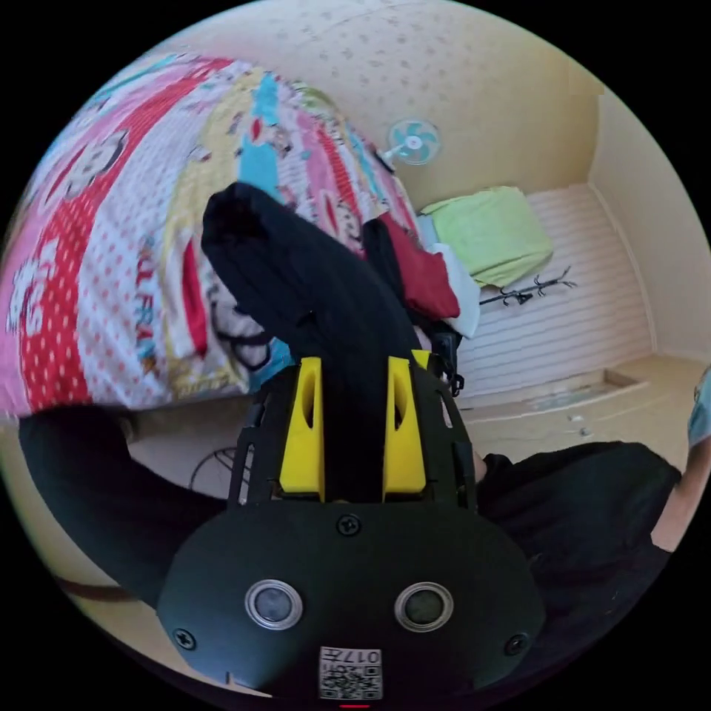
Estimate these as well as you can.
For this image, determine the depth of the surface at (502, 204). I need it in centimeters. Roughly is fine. 140
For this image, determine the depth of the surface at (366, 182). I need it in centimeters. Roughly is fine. 71
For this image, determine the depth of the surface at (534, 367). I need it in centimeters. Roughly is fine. 176
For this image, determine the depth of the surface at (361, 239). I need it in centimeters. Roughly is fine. 57
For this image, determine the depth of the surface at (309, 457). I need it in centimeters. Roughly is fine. 7
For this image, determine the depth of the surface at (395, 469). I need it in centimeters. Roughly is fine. 7
